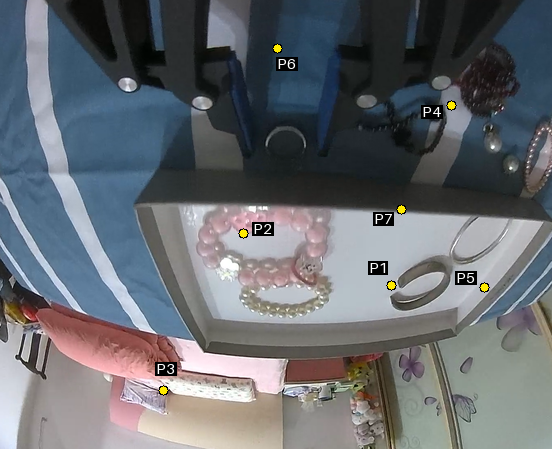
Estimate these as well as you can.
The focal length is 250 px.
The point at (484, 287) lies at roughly 8.4 in from the camera.
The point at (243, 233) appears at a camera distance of 6.0 in.
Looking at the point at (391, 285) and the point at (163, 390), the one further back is the point at (163, 390).
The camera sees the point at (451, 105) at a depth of 4.0 in.
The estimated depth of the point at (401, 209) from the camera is 4.3 in.
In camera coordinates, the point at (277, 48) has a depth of 3.6 in.
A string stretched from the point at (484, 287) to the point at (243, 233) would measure 11.0 in.
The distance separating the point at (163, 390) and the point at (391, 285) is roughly 81.0 in.
